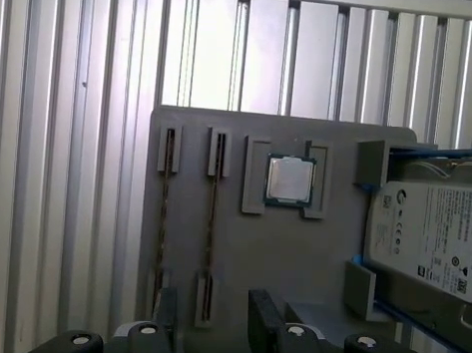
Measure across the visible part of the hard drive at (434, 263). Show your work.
Real size ~ 10.2 cm
Edges: (434, 158), (434, 335)
Apparent size = 335 - 158 = 177 px
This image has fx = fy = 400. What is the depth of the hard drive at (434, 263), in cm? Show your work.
Distance = focal length * real size / apparent size = 400 * 10.2 / 177 = 23.1 cm
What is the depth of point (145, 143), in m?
0.30
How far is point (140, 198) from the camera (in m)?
0.30
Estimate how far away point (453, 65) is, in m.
0.31
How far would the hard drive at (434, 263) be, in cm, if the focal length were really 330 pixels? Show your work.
Distance = focal length * real size / apparent size = 330 * 10.2 / 177 = 19.0 cm
